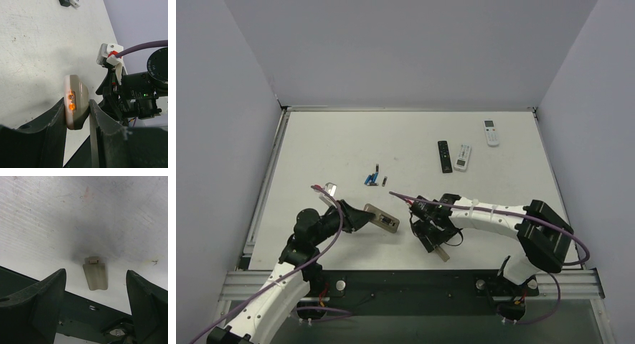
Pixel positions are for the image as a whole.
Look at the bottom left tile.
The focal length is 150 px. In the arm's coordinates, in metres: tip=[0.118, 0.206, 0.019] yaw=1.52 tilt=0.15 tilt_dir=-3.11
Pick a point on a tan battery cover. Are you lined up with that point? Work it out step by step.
Tan battery cover: pixel (95, 275)
Spot straight below the gripper: (95, 262)
Gap right in the picture ≈ 0.000 m
Gap up in the picture ≈ -0.020 m
Picture right, in the arm's axes = (cos(yaw), sin(yaw)) = (cos(1.52), sin(1.52)) = (0.051, 0.999)
Picture up, in the arm's axes = (-sin(yaw), cos(yaw)) = (-0.999, 0.051)
Move = gap right × picture right + gap up × picture up = 0.000 × (0.051, 0.999) + (-0.020) × (-0.999, 0.051) = (0.020, -0.001) m
Target = tip + move = (0.118, 0.206) + (0.020, -0.001) = (0.138, 0.205) m
Distance to move = √(0.020² + (-0.001)²) = 0.02002 m
Lined up (within 0.02 m)? 0.02002 ≥ 0.02, so no
